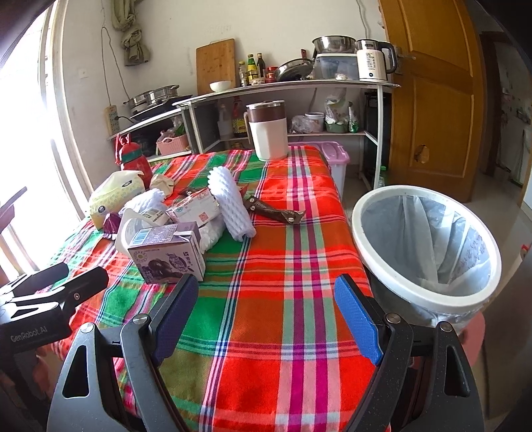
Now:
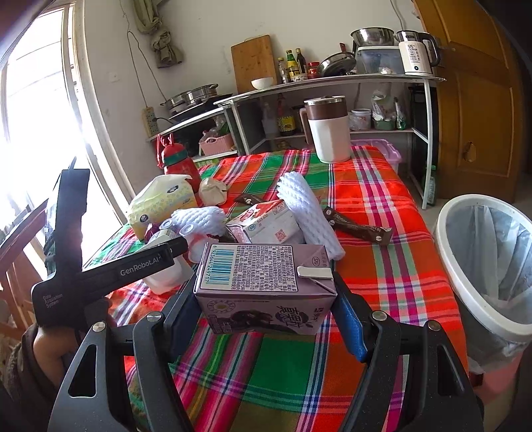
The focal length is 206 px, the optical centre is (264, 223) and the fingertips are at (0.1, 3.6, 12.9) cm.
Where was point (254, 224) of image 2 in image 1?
[182, 207]
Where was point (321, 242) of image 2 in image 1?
[234, 221]
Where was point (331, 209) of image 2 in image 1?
[254, 198]
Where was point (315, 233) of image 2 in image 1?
[230, 214]
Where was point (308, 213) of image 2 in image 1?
[226, 198]
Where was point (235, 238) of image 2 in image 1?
[172, 221]
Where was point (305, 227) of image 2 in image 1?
[223, 209]
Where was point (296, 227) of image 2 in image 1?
[217, 211]
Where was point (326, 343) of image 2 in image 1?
[235, 299]
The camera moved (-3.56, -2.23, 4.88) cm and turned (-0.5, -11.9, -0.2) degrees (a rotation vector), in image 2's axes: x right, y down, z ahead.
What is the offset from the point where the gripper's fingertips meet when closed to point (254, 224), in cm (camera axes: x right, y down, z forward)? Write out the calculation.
Same point in image 1: (182, 207)
Lens distortion: too large to triangulate
Depth by eye ≈ 18.5 cm
Right of the camera = (x - centre x) · depth / focal length = (254 - 264) · 18.5 / 206 = -0.9 cm
Down from the camera = (y - centre y) · depth / focal length = (224 - 223) · 18.5 / 206 = 0.1 cm
From the fingertips = (right, down, depth) - fingertips = (-0.9, 0.1, 18.5) - (0.1, 3.6, 12.9) = (-1.0, -3.5, 5.6) cm
Between the fingers? no
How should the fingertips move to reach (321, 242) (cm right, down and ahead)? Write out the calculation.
Same point in image 1: (234, 221)
Lens distortion: small
With the camera's turn undone = (234, 221) rotated by (0.5, 11.9, 0.2) degrees = (277, 219)
Parallax in x = 277 - 321 = -44 px
Pixels from centre = 277 - 264 = 13 px
Depth = (focal length · move right - pixels from centre · move ahead) / parallax = (206 · (-3.56) - 13 · 4.88) / (-44) = (-733.36 - 63.44) / (-44) = -796.8 / (-44) = 18.1 cm
Right of the camera ≈ 5.2 cm
Down from the camera ≈ 1.7 cm
From the fingertips = (right, down, depth) - fingertips = (5.2, 1.7, 18.1) - (0.1, 3.6, 12.9) = (5.1, -1.9, 5.2) cm
Between the fingers? no
